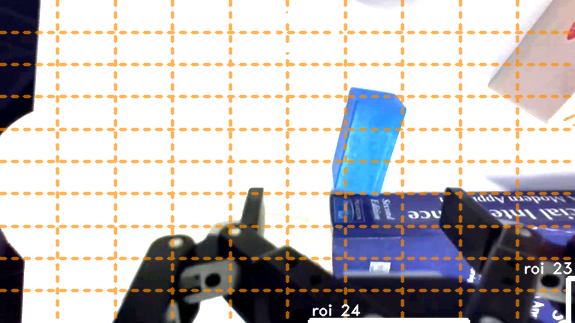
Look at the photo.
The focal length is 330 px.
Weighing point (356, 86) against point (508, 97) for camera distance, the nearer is point (508, 97).
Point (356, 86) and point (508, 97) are 0.086 m apart.
